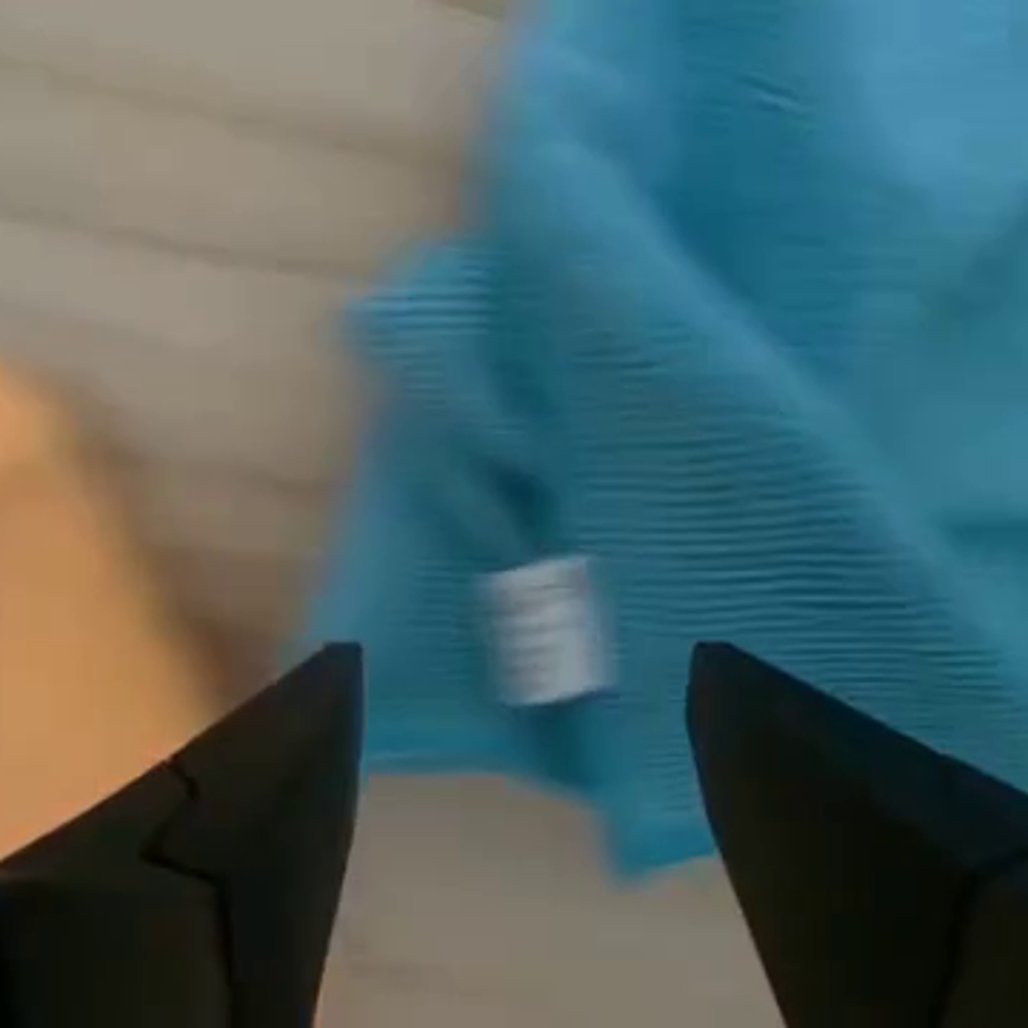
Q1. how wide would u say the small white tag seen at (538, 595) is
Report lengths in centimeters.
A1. Approximately 1.8 cm

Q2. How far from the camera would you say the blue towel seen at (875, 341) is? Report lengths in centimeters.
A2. Approximately 17.2 cm

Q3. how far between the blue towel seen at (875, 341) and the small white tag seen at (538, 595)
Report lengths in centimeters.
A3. Approximately 7.9 cm

